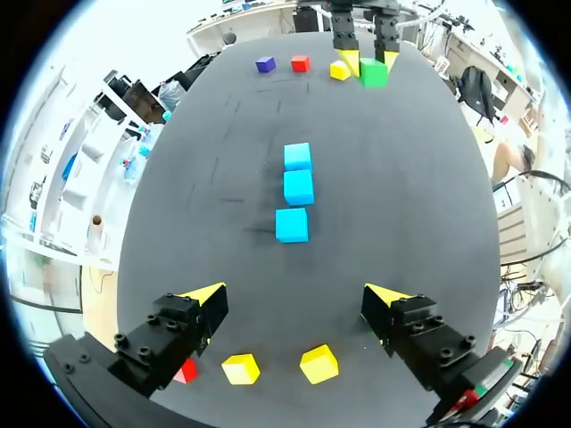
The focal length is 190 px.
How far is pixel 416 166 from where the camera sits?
21.5 centimetres

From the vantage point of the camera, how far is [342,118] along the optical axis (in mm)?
254

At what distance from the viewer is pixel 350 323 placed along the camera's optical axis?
0.177 m

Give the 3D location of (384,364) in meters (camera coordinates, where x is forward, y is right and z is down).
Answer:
(0.152, 0.106, 0.173)

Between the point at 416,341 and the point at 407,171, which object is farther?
the point at 407,171

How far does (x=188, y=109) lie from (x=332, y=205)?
1.304ft

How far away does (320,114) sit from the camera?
26.2 centimetres

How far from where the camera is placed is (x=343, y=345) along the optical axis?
0.170 metres

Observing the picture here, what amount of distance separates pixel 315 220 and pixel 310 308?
100 millimetres

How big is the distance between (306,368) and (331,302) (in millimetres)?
78

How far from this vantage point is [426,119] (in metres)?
0.234

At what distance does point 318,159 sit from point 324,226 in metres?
0.092

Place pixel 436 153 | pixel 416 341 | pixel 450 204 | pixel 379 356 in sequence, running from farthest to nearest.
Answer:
1. pixel 436 153
2. pixel 450 204
3. pixel 379 356
4. pixel 416 341

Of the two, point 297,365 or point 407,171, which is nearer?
point 297,365

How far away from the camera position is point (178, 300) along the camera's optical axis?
69mm

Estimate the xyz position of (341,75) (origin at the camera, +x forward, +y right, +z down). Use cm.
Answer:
(27.3, 8.9, -27.1)

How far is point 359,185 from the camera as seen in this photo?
21.9cm

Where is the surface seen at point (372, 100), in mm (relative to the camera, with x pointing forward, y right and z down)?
(259, 136, -205)

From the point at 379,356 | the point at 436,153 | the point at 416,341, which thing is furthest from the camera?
the point at 436,153

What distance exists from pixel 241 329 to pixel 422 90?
20.82 inches

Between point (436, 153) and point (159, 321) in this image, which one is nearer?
point (159, 321)

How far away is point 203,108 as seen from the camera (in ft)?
1.059

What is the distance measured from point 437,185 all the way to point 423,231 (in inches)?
2.91
